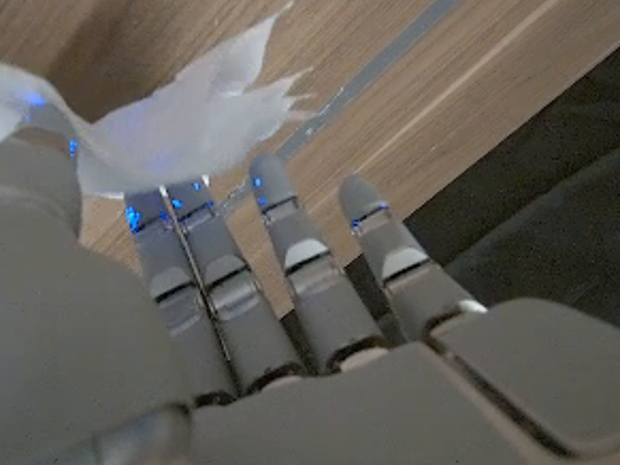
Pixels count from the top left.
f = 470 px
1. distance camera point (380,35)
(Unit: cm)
About 33.1 cm.
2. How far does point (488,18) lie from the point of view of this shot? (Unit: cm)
About 39.4 cm.
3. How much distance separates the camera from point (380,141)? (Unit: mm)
About 428 mm.
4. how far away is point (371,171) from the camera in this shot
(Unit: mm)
About 455 mm.
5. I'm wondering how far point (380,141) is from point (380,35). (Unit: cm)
About 10.8 cm.
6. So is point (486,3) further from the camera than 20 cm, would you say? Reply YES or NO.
YES.
